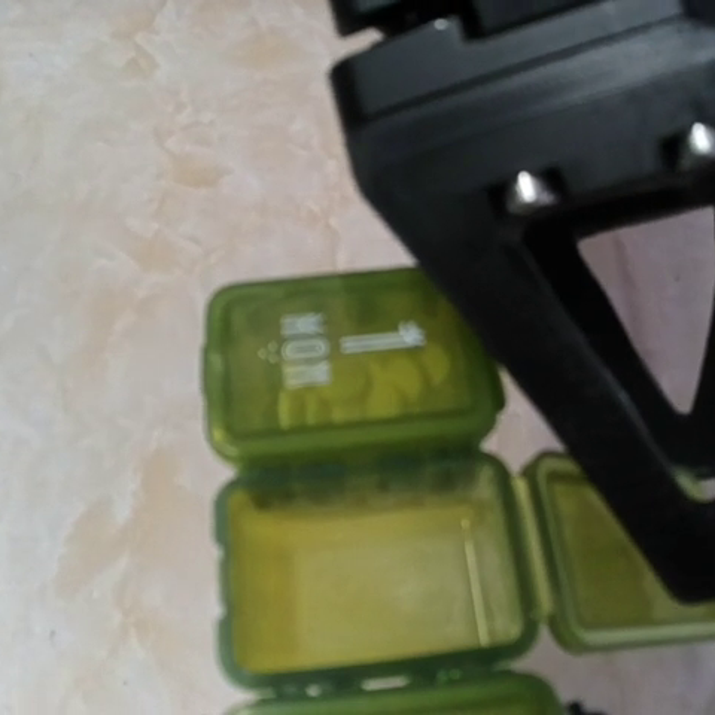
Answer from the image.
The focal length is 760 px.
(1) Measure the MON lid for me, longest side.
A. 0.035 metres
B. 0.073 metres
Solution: A
